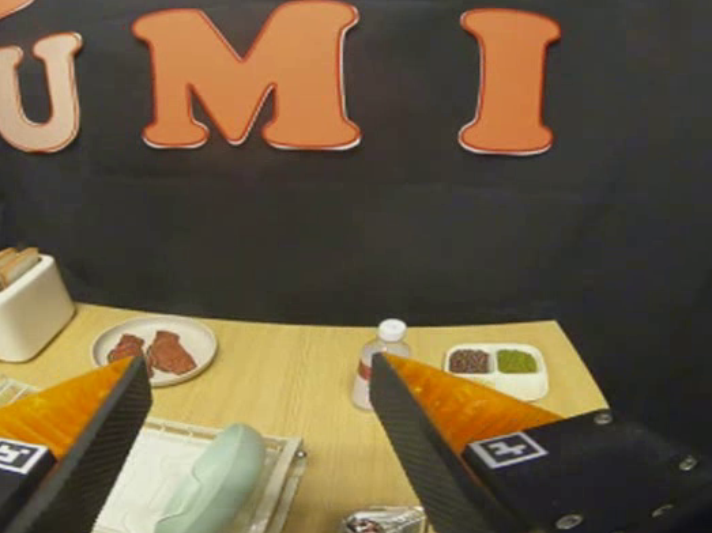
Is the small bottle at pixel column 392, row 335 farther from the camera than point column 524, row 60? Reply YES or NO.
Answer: NO
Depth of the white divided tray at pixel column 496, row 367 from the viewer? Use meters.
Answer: 0.668 m
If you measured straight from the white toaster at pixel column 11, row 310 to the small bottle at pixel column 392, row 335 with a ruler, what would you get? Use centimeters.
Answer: 55.4 cm
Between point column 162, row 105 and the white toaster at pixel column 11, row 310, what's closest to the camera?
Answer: the white toaster at pixel column 11, row 310
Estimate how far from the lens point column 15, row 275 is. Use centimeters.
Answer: 55.6 cm
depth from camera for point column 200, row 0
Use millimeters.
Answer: 551 mm
